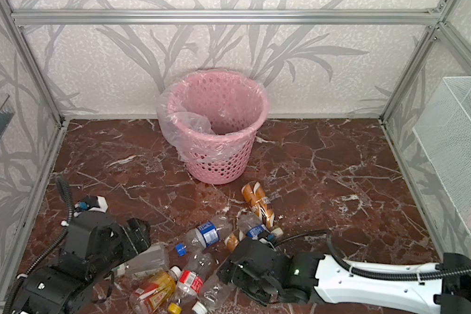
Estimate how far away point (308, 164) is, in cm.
111.8
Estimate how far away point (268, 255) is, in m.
0.632
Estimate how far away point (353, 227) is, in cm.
97.4
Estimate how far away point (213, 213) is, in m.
0.997
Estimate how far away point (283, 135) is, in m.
1.192
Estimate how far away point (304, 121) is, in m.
1.245
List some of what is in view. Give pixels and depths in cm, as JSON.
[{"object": "clear bottle blue cap", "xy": [209, 233], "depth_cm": 89.4}, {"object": "pink perforated plastic bin", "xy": [214, 116], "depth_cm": 111.0}, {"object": "clear plastic bin liner", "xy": [202, 113], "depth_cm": 108.7}]
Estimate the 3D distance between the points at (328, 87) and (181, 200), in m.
0.647
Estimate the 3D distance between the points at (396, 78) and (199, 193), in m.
0.774
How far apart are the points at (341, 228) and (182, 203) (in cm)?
45.6
